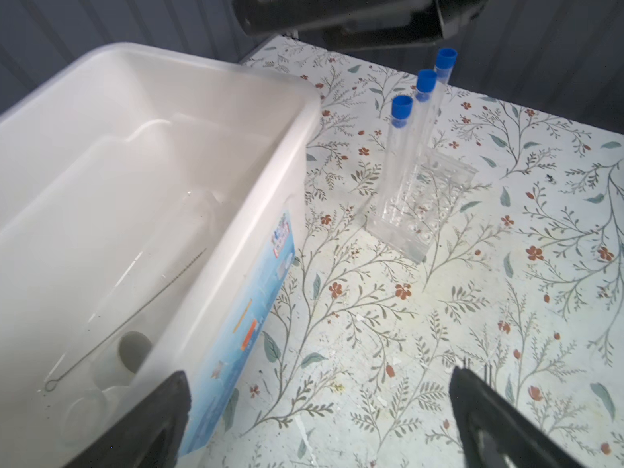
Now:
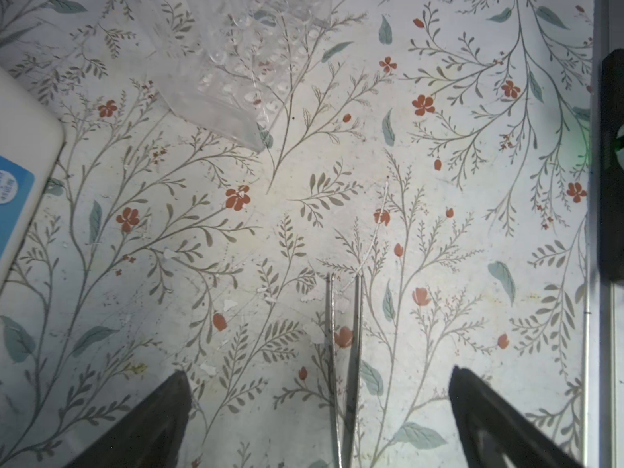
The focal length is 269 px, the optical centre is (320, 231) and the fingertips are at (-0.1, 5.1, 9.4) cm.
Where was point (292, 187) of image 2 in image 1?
[439, 291]
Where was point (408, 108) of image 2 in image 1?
[523, 253]
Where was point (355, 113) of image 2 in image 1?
[483, 250]
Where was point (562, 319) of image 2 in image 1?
out of view
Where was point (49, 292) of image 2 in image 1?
[289, 324]
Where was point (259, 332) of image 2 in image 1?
[416, 385]
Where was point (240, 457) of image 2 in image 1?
out of view
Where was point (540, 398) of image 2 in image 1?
out of view
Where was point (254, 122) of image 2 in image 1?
[416, 244]
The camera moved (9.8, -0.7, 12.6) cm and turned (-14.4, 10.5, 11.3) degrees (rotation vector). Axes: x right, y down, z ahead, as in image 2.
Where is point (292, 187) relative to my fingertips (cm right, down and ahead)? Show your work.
Same point in image 1: (439, 291)
Lens distortion: small
With the camera's turn undone = (439, 291) rotated by (14.4, -10.5, -11.3) degrees = (385, 203)
Shift in x = 385 - 292 = 93 px
Pixels from centre = 385 - 320 = 65 px
Depth = (focal length * move right - pixels from centre * move ahead) / shift = (269 * 9.8 - 65 * 12.6) / 93 = (2636.2 - 819) / 93 = 1817.2 / 93 = 19.5 cm
Right of the camera = (x - centre x) * depth / focal length = (292 - 320) * 19.5 / 269 = -2.0 cm
Down from the camera = (y - centre y) * depth / focal length = (187 - 231) * 19.5 / 269 = -3.2 cm
From the fingertips = (right, down, depth) - fingertips = (-2.0, -3.2, 19.5) - (-0.1, 5.1, 9.4) = (-1.9, -8.3, 10.1) cm
Would the fingertips close on that exact spot? no
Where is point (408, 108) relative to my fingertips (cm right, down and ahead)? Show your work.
Same point in image 1: (523, 253)
Lens distortion: small, but non-square pixels can throw off triangulation
Depth by eye ~ 21.8 cm
Right of the camera ~ 7.2 cm
Down from the camera ~ -9.4 cm
From the fingertips = (right, down, depth) - fingertips = (7.2, -9.4, 21.8) - (-0.1, 5.1, 9.4) = (7.3, -14.5, 12.4) cm
Would the fingertips close on that exact spot? no
